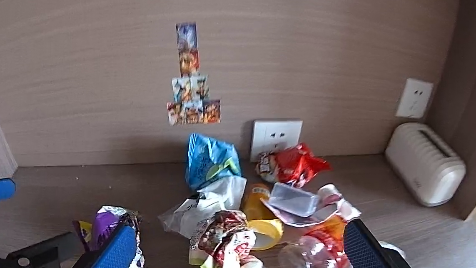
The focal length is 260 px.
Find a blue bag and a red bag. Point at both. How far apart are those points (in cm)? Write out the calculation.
Blue bag: pixel (210, 162), depth: about 36.1 cm
Red bag: pixel (296, 164), depth: about 38.8 cm
Difference across the image: about 12.9 cm
Depth difference = 38.8 - 36.1 = 2.7 cm
Straight-line distance = sqrt(difference across the image^2 + depth difference^2) = sqrt(12.9^2 + 2.7^2) = 13.2 cm
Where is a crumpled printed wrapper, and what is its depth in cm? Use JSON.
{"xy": [235, 256], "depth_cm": 24.2}
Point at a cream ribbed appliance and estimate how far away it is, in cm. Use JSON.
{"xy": [426, 172], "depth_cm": 37.2}
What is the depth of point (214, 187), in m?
0.34
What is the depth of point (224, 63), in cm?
35.9
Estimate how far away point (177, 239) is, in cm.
32.7
